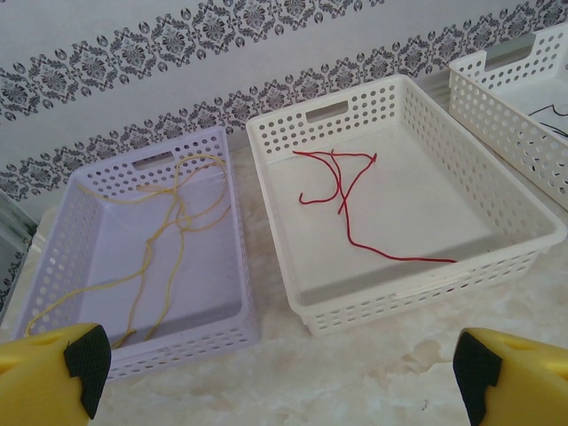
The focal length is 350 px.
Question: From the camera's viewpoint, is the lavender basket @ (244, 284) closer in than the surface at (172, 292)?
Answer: yes

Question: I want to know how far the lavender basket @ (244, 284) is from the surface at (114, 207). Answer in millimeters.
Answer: 363 millimeters

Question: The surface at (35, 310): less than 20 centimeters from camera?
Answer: no

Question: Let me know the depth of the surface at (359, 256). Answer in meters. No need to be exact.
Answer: 0.42 meters

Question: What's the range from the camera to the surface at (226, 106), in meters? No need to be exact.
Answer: 0.57 meters

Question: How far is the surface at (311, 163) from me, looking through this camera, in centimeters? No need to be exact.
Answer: 55 centimeters

